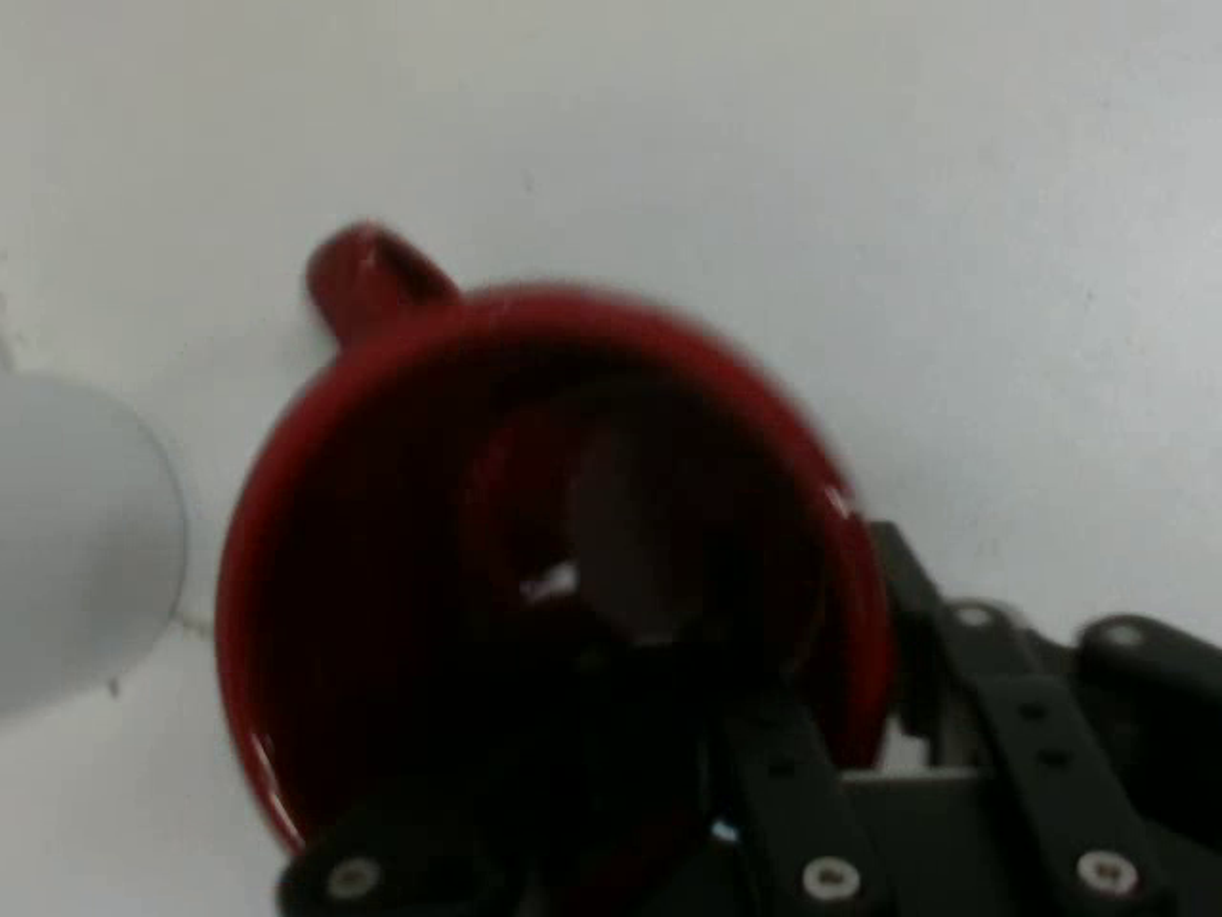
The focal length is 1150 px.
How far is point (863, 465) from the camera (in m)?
0.231
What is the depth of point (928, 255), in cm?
22.7
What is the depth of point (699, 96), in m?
0.233
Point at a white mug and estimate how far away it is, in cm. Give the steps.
Position in the image: (90, 505)
Endpoints: (92, 390), (92, 684)
Apparent size = 684 - 390 = 294 px
Actual size: about 6.4 cm
Depth = focal length * actual size / apparent size = 1150 * 6.4 / 294 = 25.0 cm
